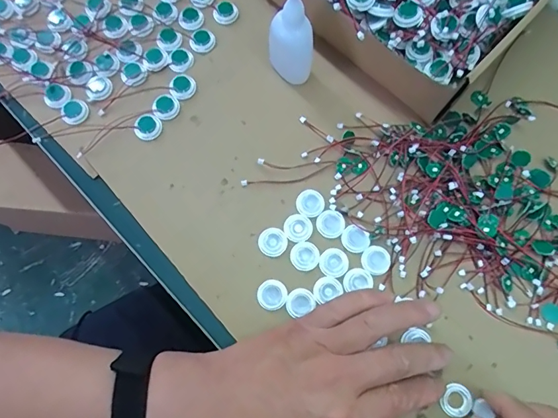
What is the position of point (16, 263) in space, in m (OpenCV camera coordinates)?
(-0.642, 0.133, 1.063)

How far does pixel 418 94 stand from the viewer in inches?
14.40

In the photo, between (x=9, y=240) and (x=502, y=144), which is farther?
(x=9, y=240)

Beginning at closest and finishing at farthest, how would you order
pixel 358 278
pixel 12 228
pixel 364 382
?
pixel 364 382 < pixel 358 278 < pixel 12 228

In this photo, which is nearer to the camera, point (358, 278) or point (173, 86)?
point (358, 278)

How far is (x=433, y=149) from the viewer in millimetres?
361

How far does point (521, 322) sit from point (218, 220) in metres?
0.25

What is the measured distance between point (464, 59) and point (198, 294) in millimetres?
287

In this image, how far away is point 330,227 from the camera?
353 millimetres

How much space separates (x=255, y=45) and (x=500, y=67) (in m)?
0.22

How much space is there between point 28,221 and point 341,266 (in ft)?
3.19

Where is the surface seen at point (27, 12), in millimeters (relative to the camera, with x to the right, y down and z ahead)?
(-235, -184, 407)

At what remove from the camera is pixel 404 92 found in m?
0.37

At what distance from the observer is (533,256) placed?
342 millimetres

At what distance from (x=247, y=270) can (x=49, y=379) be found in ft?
0.50

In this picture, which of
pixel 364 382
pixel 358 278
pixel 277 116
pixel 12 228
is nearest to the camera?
pixel 364 382

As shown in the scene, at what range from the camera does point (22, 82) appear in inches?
14.90

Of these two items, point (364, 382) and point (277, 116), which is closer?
point (364, 382)

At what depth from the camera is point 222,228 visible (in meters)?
0.36

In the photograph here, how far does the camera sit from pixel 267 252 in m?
0.35

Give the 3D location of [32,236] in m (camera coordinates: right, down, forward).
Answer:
(-0.613, 0.068, 1.079)

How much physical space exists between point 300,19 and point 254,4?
0.351ft

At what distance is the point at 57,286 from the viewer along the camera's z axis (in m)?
1.06
